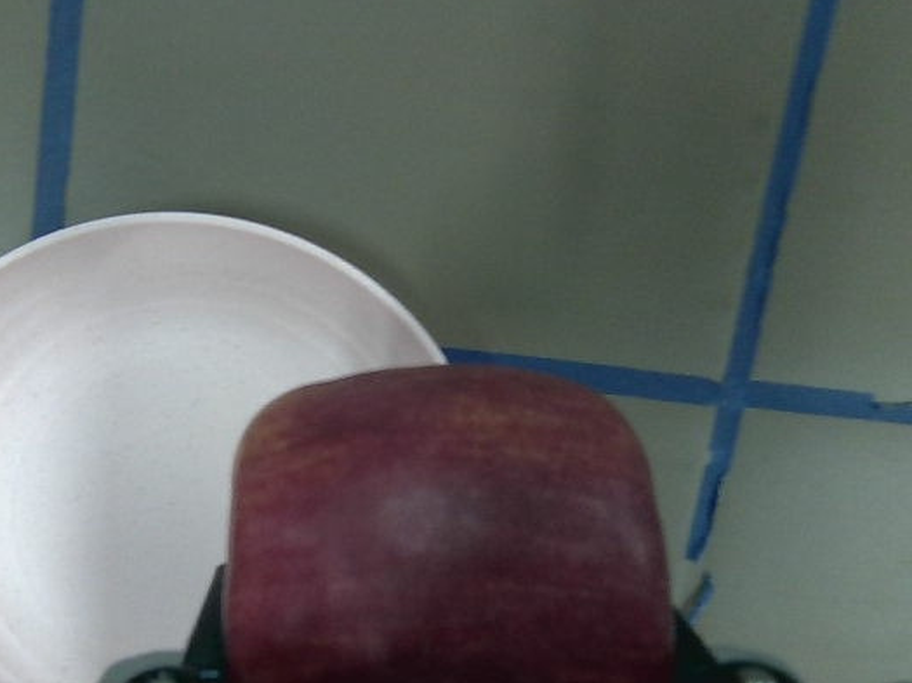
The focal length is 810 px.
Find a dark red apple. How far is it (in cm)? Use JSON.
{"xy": [450, 616], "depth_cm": 12.1}
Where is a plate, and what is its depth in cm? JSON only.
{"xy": [49, 437], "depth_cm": 26.4}
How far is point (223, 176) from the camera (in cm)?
25.9
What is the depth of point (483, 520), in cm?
12.4
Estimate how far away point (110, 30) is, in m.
0.248
